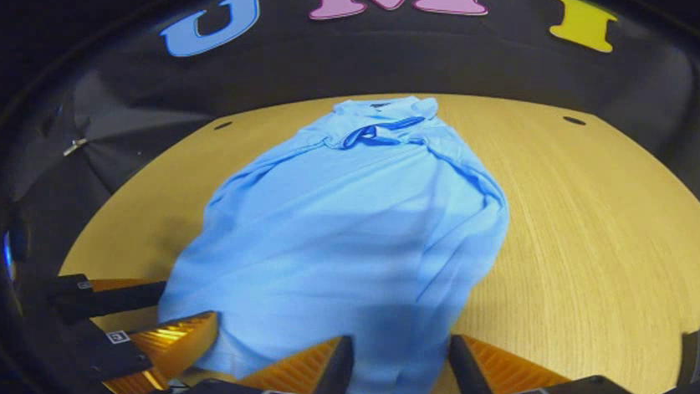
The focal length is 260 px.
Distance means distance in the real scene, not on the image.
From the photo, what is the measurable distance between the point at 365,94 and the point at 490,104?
349mm

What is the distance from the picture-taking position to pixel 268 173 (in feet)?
1.161

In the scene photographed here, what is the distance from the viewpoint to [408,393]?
0.105 m

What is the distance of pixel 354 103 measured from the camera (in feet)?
1.759

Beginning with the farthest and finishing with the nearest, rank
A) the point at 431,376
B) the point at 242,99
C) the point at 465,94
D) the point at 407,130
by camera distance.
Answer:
1. the point at 242,99
2. the point at 465,94
3. the point at 407,130
4. the point at 431,376

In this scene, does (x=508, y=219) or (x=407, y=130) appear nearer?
(x=508, y=219)

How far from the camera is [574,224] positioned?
0.570ft

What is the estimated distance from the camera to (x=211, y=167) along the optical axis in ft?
1.509

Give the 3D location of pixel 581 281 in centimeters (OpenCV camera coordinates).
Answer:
(18.5, 6.6, 12.6)

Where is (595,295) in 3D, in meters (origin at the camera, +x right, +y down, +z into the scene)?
(0.193, 0.076, 0.111)

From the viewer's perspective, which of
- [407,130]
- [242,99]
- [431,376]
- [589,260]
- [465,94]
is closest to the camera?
[431,376]

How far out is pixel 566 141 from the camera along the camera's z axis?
1.041ft

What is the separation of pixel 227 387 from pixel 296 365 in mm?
44

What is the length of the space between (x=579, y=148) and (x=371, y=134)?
367 mm

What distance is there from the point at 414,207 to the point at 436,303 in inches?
4.23

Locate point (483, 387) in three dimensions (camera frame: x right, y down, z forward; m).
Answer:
(0.050, 0.084, 0.061)

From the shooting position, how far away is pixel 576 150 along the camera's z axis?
0.948 feet

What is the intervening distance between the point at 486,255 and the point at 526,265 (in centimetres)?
3.6

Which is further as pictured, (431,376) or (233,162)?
(233,162)

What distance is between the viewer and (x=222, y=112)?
73.0 cm

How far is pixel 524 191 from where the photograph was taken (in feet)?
0.738

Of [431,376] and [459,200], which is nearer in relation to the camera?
[431,376]
